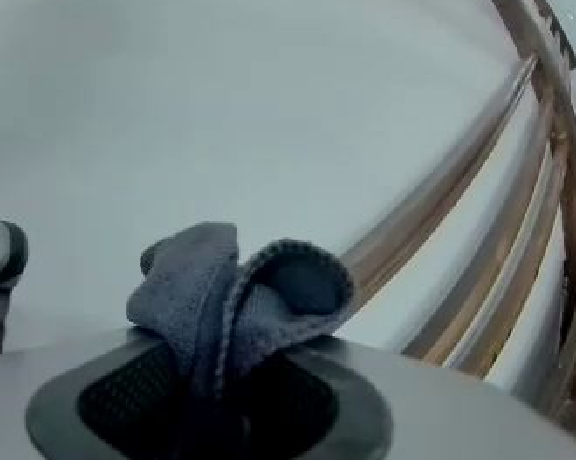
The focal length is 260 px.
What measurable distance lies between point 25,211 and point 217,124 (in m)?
0.294

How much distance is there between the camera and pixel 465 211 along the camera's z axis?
525 mm

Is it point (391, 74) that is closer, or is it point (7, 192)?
point (7, 192)

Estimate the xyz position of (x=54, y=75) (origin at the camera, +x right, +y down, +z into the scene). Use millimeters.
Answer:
(-325, -220, 242)

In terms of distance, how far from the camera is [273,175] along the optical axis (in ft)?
1.249

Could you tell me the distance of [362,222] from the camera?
1.441 feet

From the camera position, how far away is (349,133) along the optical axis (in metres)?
0.444

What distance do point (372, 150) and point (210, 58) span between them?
0.318 metres

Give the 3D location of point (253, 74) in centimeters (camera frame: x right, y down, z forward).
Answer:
(-4.6, -24.9, 37.5)

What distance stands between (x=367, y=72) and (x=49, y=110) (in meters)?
0.563

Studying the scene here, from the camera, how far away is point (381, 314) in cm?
40.5

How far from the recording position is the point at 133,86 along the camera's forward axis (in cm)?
29.5

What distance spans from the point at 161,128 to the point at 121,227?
0.148 metres

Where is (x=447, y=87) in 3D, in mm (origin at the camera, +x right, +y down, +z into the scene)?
(424, -341, 594)

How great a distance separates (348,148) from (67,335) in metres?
0.504

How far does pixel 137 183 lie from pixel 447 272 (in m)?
0.541

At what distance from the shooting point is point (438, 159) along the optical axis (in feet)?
1.764

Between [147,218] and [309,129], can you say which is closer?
[147,218]

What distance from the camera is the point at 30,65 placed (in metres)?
0.222

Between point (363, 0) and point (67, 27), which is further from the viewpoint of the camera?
point (363, 0)

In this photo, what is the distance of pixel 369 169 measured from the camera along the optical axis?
45.4 centimetres
